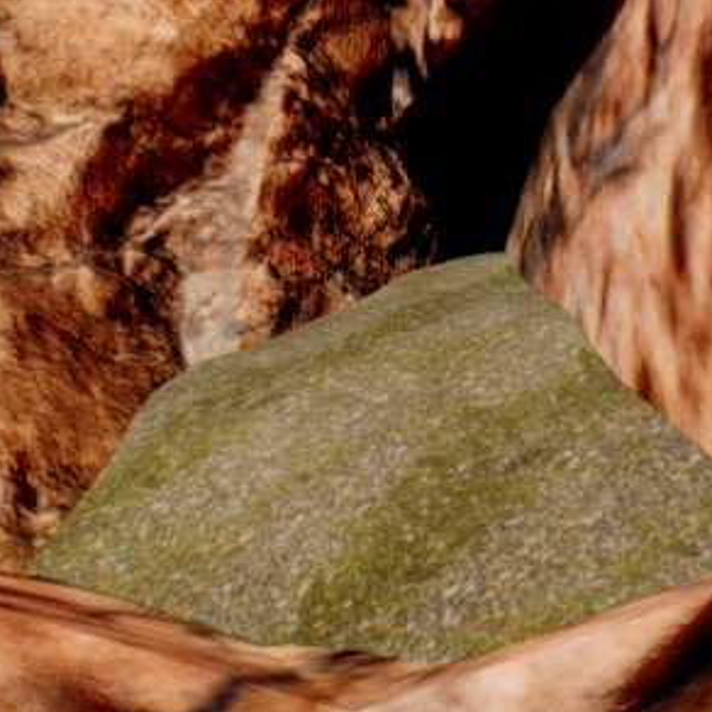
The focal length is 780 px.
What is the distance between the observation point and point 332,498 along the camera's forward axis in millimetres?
6255

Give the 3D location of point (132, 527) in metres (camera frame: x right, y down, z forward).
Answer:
(-1.73, 1.28, 6.91)

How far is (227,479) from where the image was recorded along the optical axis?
7042mm

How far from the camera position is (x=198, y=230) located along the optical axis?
982 cm

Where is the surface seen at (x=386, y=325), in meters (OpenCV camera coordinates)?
(0.40, -0.42, 9.45)

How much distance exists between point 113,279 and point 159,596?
4158mm

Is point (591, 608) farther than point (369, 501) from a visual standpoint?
No

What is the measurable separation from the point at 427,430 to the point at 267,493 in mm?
1370

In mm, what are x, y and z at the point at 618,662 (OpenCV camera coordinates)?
(1015, 1124, 3163)

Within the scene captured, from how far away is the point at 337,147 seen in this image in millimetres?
10539

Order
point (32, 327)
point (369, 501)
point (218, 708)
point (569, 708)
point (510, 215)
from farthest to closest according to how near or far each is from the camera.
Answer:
point (510, 215) > point (32, 327) > point (369, 501) > point (218, 708) > point (569, 708)

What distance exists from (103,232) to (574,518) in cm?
630

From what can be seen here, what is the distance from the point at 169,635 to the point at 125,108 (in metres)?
6.10

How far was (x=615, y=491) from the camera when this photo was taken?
5043mm

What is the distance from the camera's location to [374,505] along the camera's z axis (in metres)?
5.97

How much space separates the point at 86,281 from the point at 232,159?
2263mm

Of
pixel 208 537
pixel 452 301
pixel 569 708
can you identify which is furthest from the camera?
pixel 452 301

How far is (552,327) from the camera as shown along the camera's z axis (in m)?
7.76

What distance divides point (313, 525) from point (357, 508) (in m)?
0.34

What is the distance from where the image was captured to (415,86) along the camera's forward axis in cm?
1044

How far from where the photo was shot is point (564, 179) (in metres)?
8.54

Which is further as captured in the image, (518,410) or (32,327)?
(32,327)

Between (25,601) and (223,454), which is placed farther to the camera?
(223,454)
